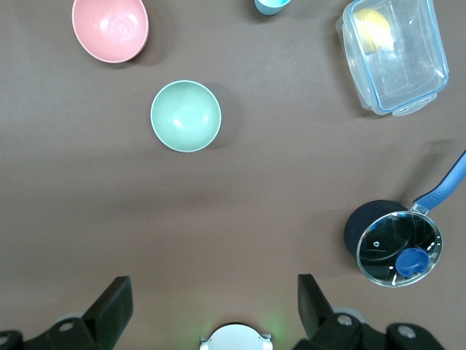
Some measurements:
Question: The green bowl @ (185, 111) width? Measure in centimeters. Digits only.
Answer: 13.8

Question: What distance is the green bowl @ (185, 111) from the camera at? Measure in centimeters. Digits only.
Answer: 58.2

